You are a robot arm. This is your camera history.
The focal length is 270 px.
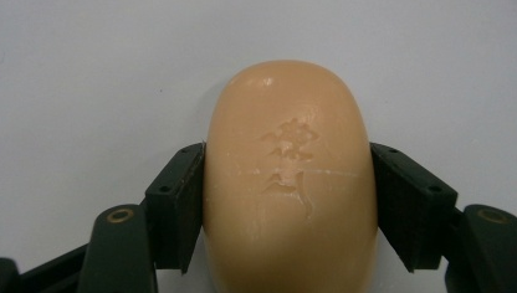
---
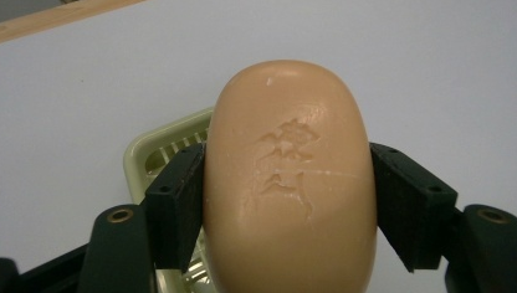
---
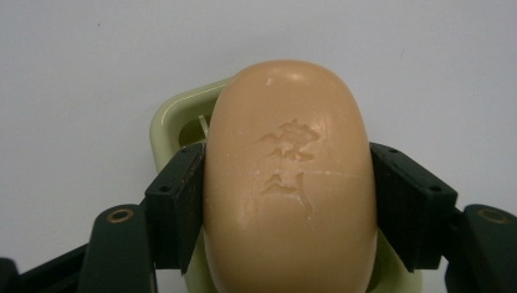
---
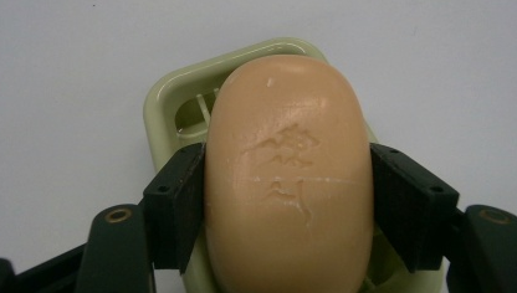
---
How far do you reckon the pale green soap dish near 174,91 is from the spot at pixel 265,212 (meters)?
Roughly 0.08 m
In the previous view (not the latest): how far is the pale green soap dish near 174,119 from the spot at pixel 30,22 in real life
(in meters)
Roughly 0.17 m
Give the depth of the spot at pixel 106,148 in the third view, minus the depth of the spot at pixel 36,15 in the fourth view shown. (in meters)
-0.03 m
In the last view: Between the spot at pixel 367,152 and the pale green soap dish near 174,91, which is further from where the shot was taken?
The pale green soap dish near 174,91
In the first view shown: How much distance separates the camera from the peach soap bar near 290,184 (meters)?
Roughly 0.07 m
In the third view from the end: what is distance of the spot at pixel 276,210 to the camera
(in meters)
Roughly 0.07 m
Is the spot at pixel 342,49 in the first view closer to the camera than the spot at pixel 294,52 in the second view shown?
Yes
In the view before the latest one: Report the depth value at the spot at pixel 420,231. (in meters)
Roughly 0.07 m
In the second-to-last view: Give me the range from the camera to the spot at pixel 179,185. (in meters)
Roughly 0.07 m
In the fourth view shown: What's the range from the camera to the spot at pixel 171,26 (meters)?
Roughly 0.18 m
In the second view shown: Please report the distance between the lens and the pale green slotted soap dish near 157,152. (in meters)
Roughly 0.19 m
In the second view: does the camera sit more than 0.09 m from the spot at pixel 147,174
Yes
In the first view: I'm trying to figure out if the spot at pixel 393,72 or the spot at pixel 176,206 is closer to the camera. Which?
The spot at pixel 176,206
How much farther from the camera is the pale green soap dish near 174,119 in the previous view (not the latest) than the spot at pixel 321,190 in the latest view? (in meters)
0.06 m
